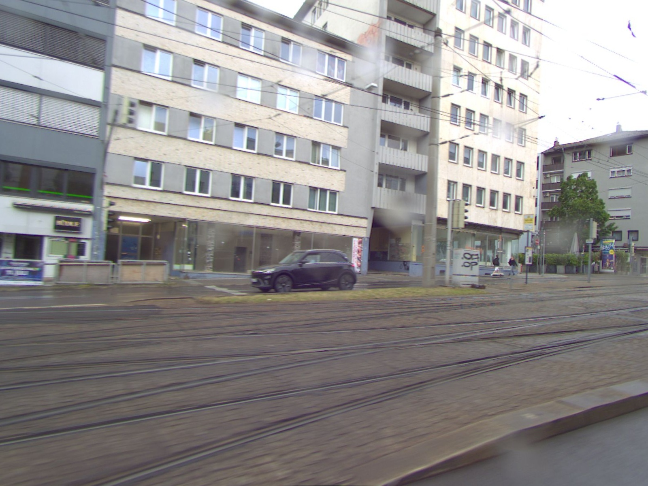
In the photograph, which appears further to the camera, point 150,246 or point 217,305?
point 150,246

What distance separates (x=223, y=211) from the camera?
21949mm

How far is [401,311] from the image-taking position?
8884mm

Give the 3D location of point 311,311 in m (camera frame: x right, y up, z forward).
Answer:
(-0.28, -1.43, 8.63)

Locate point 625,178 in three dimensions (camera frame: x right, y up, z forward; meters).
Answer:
(38.92, 7.93, 51.03)

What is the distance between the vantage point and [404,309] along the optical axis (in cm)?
924

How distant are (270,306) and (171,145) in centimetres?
1440

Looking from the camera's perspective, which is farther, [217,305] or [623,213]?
[623,213]

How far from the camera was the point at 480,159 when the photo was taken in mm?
31241

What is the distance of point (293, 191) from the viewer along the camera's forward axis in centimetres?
2396

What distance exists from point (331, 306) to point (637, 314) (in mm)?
7032

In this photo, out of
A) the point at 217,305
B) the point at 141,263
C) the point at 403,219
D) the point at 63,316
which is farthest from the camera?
the point at 403,219

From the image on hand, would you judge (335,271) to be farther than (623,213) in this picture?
No

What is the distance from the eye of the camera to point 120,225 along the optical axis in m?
24.7

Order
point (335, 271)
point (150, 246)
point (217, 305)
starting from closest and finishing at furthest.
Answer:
point (217, 305) → point (335, 271) → point (150, 246)

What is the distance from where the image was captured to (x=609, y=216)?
171 feet

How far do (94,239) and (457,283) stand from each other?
14862 mm

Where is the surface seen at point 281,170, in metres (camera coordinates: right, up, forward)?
(-2.51, 4.10, 23.58)

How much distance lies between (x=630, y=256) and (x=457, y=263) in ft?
155

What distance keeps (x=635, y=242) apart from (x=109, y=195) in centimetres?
5742

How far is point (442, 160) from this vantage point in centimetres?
2905

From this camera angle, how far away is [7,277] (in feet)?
49.2

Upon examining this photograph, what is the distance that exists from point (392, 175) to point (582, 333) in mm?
20742
